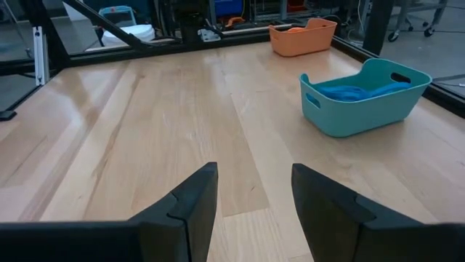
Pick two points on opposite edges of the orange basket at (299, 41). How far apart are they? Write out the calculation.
Real size ≈ 15.4 cm
Edge pixels: (271, 42), (334, 31)
Size in pixels = √((334 − 271)² + (42 − 31)²) = 64 px
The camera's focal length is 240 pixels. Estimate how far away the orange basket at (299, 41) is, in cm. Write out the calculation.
Distance from the camera = focal length × real size ÷ size in pixels = 240 × 15.4 ÷ 64 = 57.8 cm
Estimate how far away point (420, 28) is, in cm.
346.0
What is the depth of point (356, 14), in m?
3.52
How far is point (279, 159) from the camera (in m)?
0.29
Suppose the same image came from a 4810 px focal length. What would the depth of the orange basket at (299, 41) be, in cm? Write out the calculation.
Distance from the camera = focal length × real size ÷ size in pixels = 4810 × 15.4 ÷ 64 = 1157.4 cm
